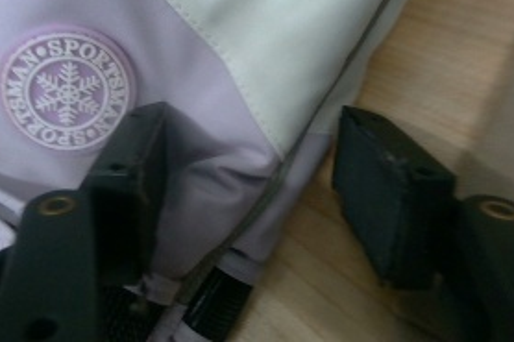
Q: the snowflake badge @ <67, 80> how wide
Report lengths in centimetres.
A: 3.3
Q: Could you estimate how far the snowflake badge @ <67, 80> is from the camera, in centimetres?
A: 10.1
